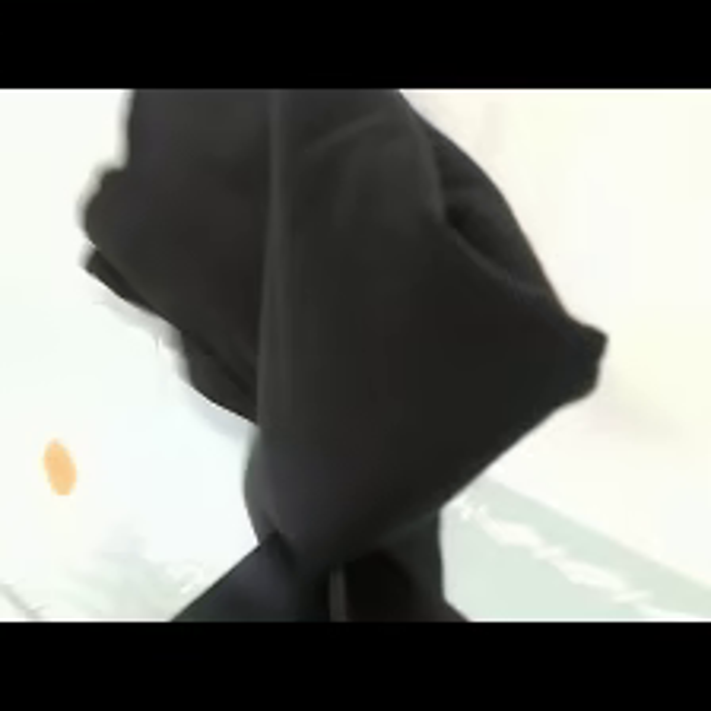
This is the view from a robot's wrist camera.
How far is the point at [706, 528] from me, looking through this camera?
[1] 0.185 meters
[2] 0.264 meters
2
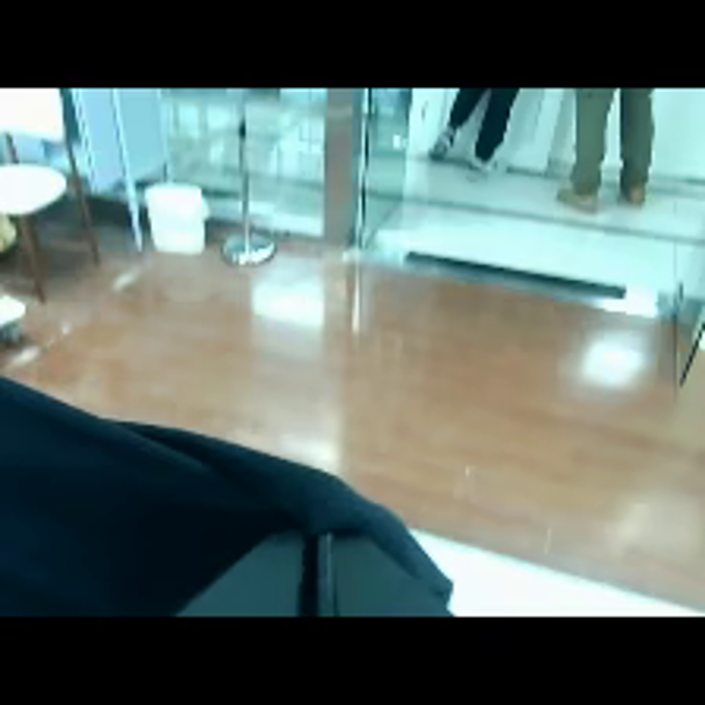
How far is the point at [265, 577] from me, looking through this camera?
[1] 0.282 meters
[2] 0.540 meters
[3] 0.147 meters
3
